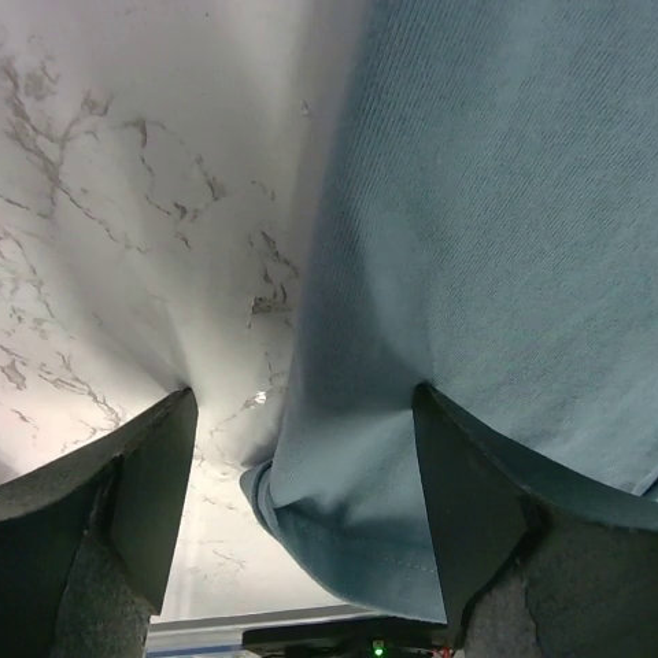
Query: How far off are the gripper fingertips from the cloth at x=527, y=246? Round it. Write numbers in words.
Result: Seven centimetres.
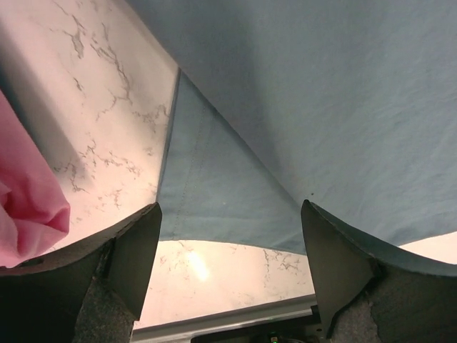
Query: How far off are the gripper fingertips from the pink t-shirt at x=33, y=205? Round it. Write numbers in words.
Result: Eleven centimetres.
